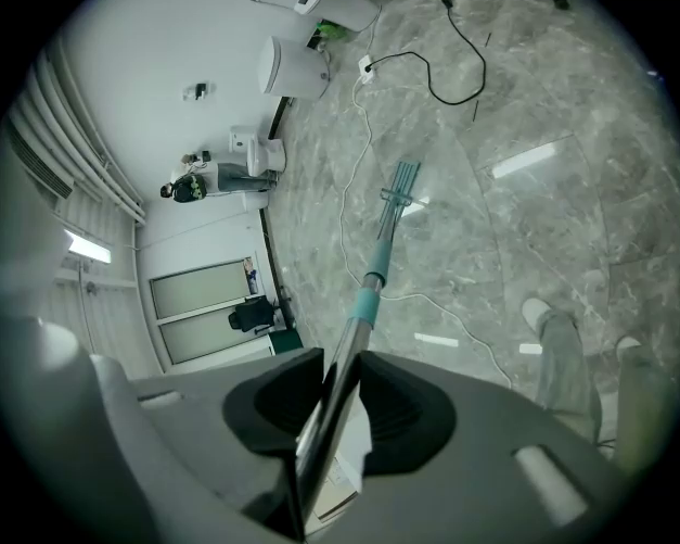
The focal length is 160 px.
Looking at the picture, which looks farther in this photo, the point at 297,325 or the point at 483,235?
the point at 297,325

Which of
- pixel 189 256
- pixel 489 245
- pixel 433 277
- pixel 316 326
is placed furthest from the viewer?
pixel 189 256

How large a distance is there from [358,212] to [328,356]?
1777mm

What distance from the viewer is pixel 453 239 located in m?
0.566

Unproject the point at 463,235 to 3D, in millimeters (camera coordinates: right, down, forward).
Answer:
(471, -140, 531)

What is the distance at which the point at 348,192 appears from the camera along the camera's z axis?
3.278 feet

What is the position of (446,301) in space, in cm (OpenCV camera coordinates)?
(46.6, 13.0, 64.3)

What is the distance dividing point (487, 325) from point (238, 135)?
104.96 inches

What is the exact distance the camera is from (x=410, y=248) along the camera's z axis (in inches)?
29.15

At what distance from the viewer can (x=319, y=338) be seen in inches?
80.29

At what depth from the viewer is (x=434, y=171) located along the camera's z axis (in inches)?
21.69

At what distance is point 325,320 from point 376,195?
4.437 ft

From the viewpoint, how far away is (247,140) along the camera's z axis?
1.484 metres

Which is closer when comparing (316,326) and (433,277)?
(433,277)

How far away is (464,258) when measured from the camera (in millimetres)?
547

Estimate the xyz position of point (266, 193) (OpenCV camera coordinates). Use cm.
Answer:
(-126.8, -133.8, 252.2)

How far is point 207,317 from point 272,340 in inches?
53.35

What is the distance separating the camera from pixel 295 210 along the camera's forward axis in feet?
5.736

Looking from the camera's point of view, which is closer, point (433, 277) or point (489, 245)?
point (489, 245)

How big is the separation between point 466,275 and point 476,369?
0.444m

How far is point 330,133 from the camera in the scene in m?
0.989

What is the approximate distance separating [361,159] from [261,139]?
1.720 m

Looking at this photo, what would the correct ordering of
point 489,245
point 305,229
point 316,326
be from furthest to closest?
point 316,326, point 305,229, point 489,245
